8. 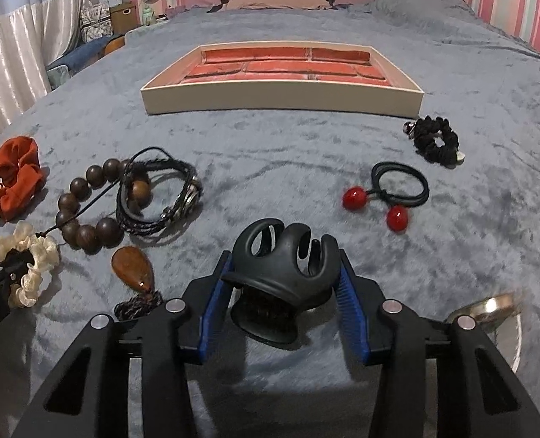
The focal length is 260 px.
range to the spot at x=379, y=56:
13.6 inches
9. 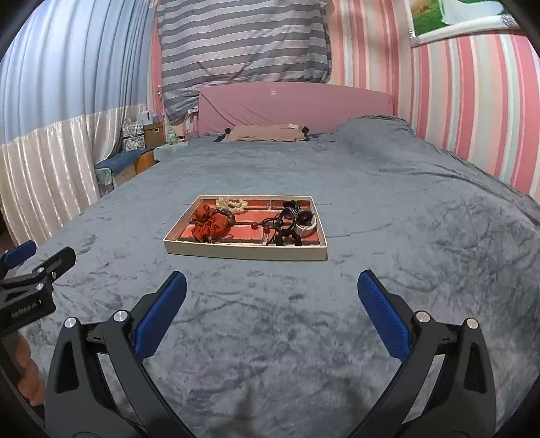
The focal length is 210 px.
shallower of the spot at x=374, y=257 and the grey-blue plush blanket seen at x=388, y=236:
The spot at x=374, y=257
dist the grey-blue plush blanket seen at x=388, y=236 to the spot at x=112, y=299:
24.1 inches
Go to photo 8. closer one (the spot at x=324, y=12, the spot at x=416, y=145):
The spot at x=416, y=145
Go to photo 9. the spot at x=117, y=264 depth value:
14.4 inches
